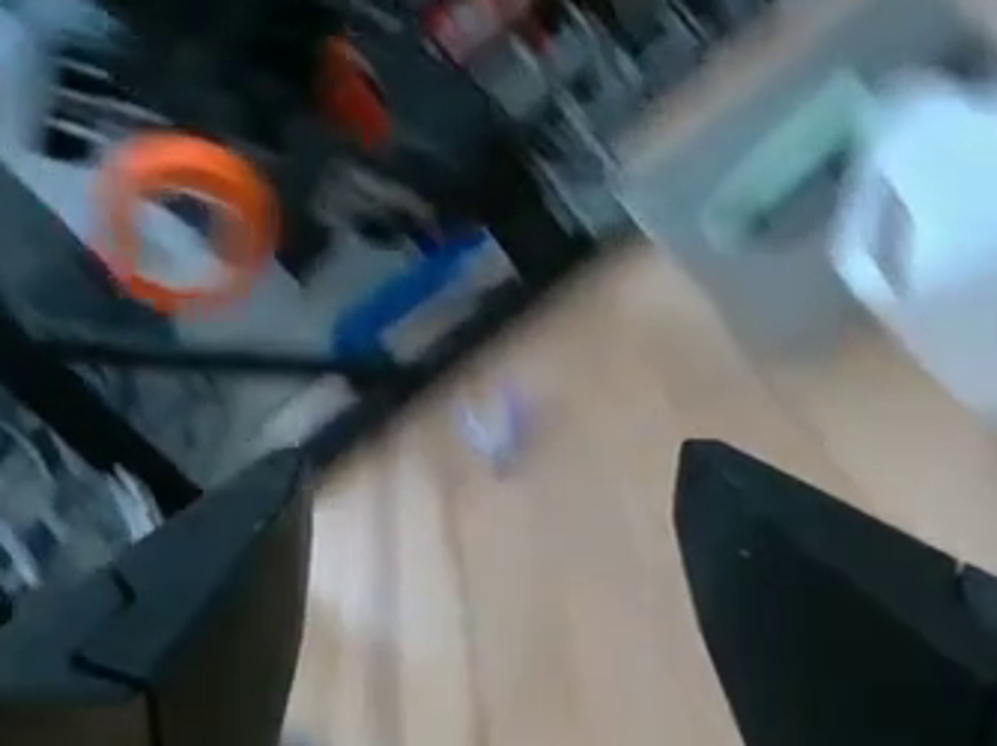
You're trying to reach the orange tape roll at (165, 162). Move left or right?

left

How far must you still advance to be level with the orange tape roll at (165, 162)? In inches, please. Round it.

10 inches

